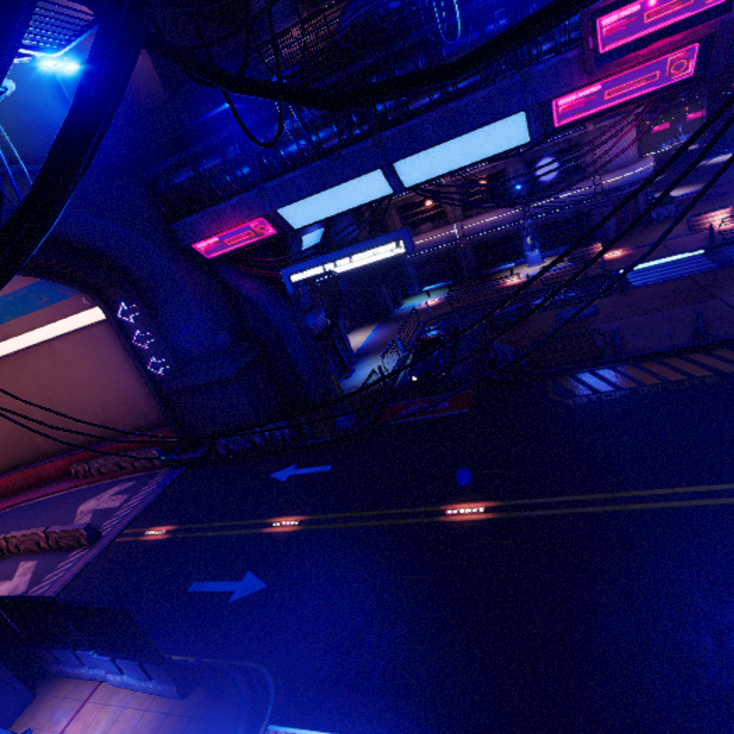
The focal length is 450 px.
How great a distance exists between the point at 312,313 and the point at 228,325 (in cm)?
510

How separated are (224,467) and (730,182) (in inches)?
1751

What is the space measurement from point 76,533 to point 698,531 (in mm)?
21539

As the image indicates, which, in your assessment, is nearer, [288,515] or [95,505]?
[288,515]

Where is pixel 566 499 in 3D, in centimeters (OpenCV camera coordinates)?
(533, 356, 1166)

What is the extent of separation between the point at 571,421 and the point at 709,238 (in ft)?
60.9

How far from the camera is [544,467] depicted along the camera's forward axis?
13.1m

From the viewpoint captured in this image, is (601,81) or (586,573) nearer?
(586,573)

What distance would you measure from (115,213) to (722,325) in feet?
76.9

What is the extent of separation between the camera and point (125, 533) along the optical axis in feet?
60.3

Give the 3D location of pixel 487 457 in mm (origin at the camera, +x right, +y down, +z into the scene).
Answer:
(3974, 3029, 14558)

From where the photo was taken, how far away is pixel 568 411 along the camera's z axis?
15.4 metres

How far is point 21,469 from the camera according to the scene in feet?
89.3

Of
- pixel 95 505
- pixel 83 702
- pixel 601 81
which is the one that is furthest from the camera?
pixel 95 505

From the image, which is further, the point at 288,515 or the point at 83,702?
the point at 288,515

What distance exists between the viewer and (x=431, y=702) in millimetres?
8167

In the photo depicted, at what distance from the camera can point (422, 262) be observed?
38340 mm

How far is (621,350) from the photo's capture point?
17346mm

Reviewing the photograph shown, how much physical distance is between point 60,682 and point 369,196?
18120 millimetres

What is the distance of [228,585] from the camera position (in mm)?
13229

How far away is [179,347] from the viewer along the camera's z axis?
857 inches

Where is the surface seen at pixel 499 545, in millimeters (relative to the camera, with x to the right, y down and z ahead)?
(3357, 4539, 11026)

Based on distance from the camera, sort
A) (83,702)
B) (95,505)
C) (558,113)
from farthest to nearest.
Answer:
1. (95,505)
2. (558,113)
3. (83,702)
